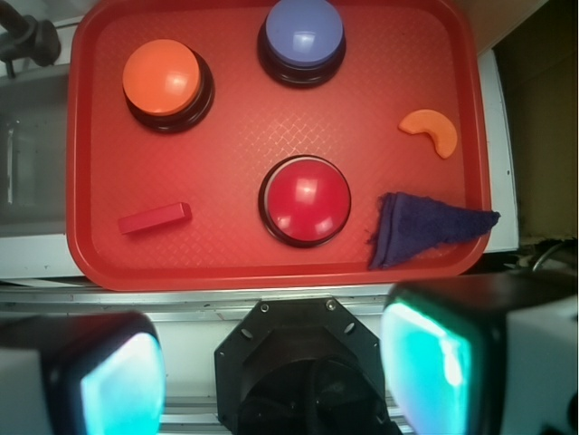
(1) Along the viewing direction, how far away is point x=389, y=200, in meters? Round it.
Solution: roughly 0.28m
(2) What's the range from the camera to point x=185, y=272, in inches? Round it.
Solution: roughly 11in
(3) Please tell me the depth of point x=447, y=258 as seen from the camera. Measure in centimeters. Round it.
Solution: roughly 29cm
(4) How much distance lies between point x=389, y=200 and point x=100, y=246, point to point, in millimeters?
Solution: roughly 286mm
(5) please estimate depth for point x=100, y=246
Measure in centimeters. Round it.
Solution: roughly 29cm
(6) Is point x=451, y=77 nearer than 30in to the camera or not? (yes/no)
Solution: yes
